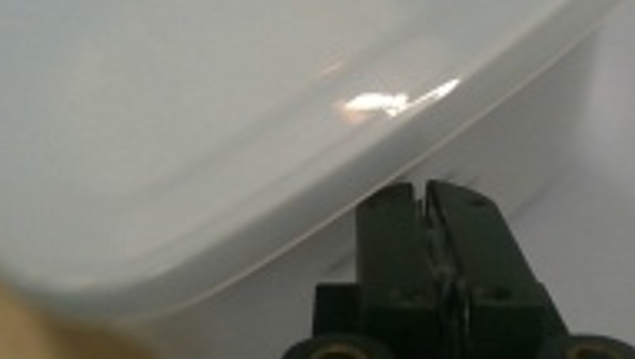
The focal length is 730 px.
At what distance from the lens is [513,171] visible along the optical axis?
0.15 metres

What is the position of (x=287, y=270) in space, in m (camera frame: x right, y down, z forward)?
(-0.006, 0.018, 0.141)

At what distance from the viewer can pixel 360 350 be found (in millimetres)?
70

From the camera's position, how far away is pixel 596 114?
0.521 ft

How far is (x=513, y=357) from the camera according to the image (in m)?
0.07

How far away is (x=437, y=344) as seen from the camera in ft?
0.25

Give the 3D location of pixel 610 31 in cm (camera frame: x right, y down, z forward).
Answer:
(7.0, -3.5, 16.9)

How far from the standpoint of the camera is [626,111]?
157mm

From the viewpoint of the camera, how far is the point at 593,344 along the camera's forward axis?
0.07 metres

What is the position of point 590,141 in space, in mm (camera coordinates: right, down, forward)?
(60, -8, 156)

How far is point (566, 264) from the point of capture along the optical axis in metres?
0.14

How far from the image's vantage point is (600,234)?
146 millimetres
